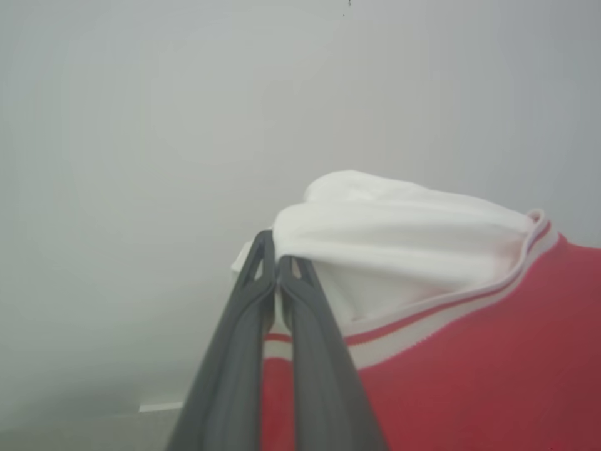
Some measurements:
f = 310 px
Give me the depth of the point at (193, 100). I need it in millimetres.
~340 mm
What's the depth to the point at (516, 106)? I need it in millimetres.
~414 mm
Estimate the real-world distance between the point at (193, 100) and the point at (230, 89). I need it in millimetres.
~43 mm
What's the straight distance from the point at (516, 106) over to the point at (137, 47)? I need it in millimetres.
~482 mm
